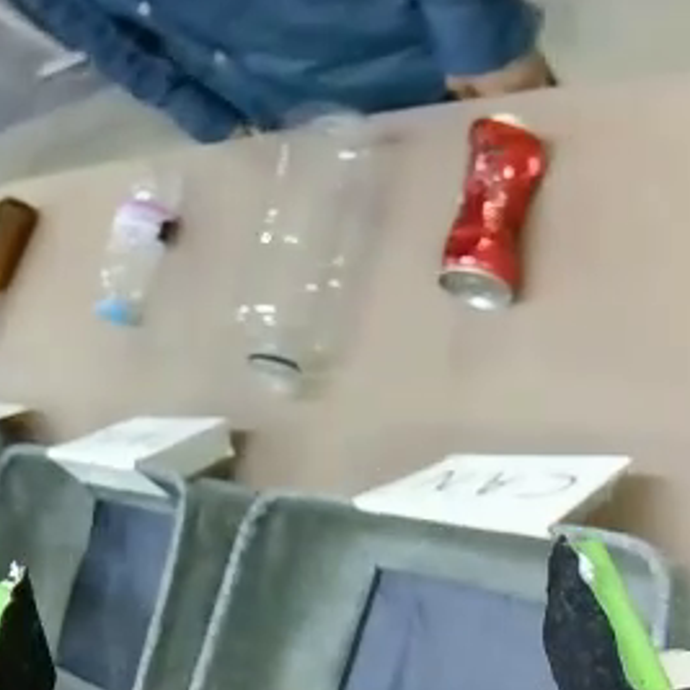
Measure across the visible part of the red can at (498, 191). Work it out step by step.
True size ≈ 13.7 cm
Opposite edges: (474, 307), (514, 117)
Apparent size = √((514 - 474)² + (307 - 117)²) = 194 px
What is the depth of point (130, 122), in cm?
275.9
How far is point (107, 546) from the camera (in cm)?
82.1
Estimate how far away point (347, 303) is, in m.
0.73
